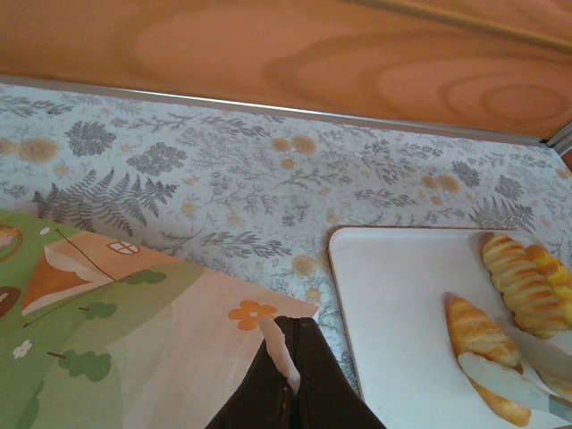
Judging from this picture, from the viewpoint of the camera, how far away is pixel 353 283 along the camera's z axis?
43.2 centimetres

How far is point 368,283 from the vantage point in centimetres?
43.9

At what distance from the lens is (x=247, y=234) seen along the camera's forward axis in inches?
17.03

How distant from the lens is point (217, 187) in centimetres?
46.0

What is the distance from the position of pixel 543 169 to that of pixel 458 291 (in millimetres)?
424

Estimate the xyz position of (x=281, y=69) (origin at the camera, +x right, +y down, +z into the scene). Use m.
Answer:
(-0.009, -0.231, 0.558)

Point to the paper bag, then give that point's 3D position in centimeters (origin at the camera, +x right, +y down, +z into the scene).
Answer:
(134, 331), at (-11.0, 8.5, 25.1)

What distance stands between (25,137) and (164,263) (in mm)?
287

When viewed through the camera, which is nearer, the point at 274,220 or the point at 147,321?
the point at 147,321

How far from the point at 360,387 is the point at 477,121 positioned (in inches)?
24.30

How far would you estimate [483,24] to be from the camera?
0.549 m

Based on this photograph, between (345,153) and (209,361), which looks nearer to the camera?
(209,361)

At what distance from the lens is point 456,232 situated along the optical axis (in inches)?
20.70

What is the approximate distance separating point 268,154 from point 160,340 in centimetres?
33.0

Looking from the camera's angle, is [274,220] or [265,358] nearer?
[265,358]

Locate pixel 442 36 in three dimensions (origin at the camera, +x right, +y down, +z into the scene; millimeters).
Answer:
(251, -286, 556)

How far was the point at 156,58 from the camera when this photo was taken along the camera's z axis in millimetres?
507

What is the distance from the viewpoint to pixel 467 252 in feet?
1.689
